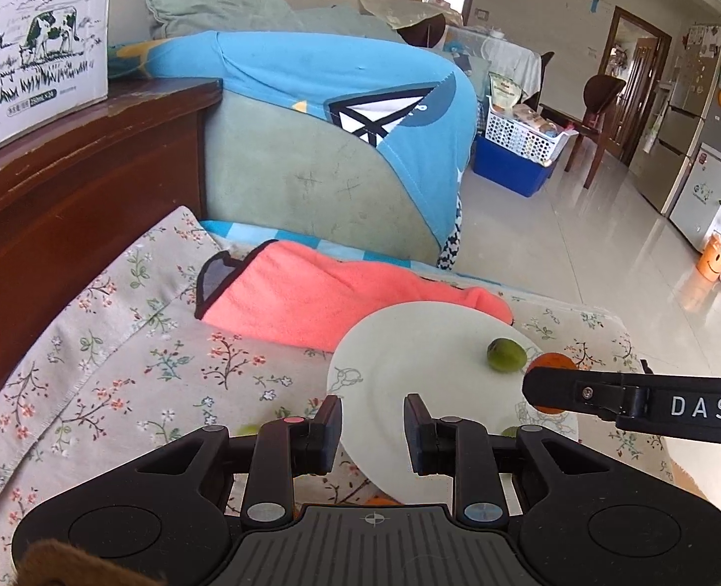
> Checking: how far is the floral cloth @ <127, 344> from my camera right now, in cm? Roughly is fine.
about 27 cm
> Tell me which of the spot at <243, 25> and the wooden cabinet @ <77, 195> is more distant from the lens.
the spot at <243, 25>
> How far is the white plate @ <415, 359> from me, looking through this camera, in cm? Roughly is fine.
about 30 cm
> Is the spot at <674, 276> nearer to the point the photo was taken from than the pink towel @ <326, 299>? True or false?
false
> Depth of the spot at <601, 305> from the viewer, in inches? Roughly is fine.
about 41 in
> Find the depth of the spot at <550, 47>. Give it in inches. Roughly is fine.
about 128 in
